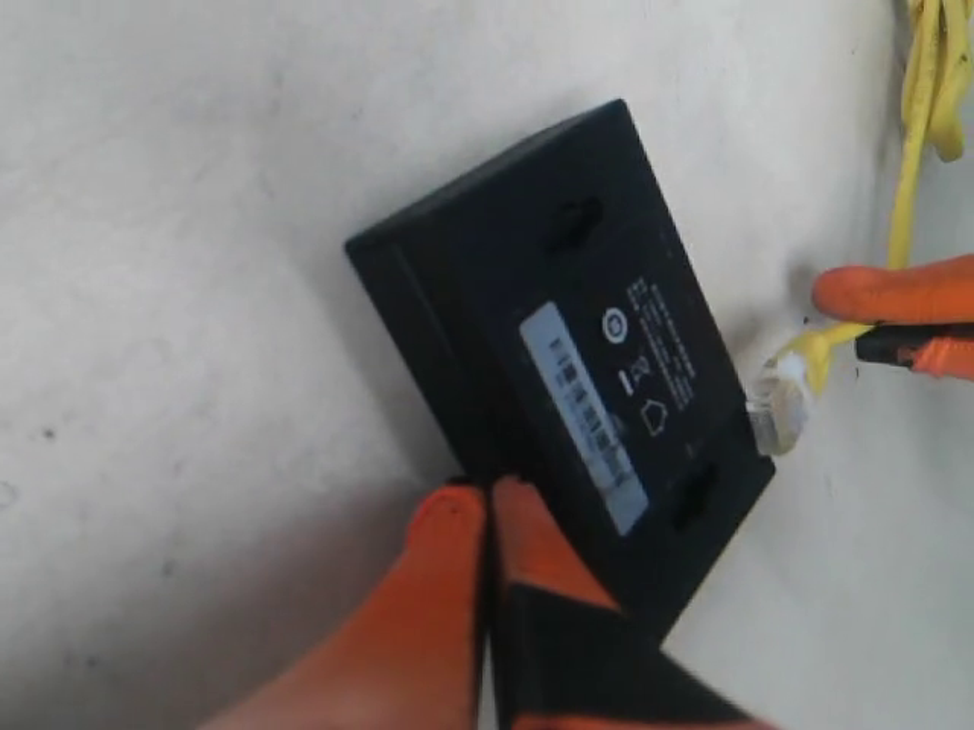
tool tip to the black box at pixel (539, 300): 0.04 m.
